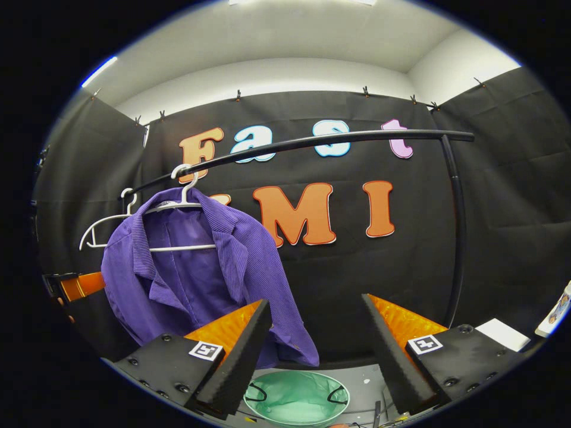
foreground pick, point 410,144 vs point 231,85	Point 410,144
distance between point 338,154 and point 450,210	76.2 cm
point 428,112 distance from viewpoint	83.2 cm
